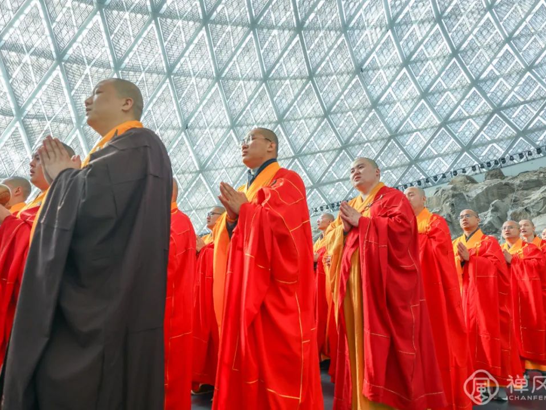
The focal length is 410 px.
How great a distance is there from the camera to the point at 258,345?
3.27m

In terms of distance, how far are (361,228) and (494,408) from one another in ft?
11.3

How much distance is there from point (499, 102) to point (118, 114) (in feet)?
138

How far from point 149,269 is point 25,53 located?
19.8 m

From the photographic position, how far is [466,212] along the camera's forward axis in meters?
7.45

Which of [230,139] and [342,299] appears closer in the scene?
[342,299]

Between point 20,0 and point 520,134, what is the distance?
1500 inches

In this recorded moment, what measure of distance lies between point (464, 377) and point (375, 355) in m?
1.86

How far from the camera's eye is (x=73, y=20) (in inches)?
756

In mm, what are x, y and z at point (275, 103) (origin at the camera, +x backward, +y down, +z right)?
(-33218, -8173, 208)

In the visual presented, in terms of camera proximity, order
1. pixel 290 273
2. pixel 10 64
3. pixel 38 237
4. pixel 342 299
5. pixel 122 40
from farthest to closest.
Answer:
1. pixel 122 40
2. pixel 10 64
3. pixel 342 299
4. pixel 290 273
5. pixel 38 237

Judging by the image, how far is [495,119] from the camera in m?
37.8

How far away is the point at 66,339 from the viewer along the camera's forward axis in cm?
193

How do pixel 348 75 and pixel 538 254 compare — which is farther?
pixel 348 75

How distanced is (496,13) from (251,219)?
4228 centimetres

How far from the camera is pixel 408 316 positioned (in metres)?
4.07

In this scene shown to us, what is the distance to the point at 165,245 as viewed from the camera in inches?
90.3

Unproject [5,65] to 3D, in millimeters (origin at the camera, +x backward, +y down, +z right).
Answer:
(-17156, -5788, -11136)

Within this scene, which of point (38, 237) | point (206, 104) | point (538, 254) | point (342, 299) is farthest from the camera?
point (206, 104)

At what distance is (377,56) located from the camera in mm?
38120

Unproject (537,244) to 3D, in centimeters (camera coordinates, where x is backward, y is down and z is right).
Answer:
(-960, 92, 621)

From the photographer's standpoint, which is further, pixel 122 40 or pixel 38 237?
pixel 122 40

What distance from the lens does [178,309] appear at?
4633 mm
